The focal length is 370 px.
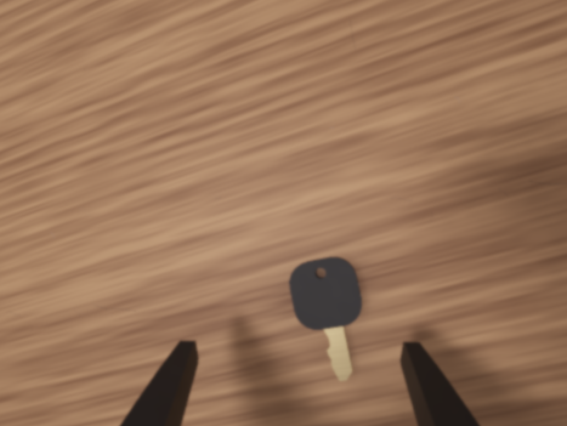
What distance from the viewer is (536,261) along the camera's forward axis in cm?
12.9

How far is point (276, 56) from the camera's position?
153 mm

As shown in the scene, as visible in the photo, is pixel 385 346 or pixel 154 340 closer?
pixel 385 346

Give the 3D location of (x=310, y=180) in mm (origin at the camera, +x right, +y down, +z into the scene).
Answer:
(11, -13, 148)

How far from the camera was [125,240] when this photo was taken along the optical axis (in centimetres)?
16.5

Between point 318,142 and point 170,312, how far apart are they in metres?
0.09

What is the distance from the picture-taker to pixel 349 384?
14.2 cm

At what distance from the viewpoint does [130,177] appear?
166 millimetres

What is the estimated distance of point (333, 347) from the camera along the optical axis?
0.462ft

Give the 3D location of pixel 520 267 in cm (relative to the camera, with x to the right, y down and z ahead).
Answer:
(8.3, 1.9, 13.0)

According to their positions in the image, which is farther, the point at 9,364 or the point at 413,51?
the point at 9,364

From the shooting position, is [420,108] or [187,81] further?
[187,81]

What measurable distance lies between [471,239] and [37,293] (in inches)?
7.40

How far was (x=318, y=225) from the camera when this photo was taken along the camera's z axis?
14.7 centimetres

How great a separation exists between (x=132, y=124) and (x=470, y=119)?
0.14 meters

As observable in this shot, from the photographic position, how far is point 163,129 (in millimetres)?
163

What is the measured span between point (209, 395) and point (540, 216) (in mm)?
143
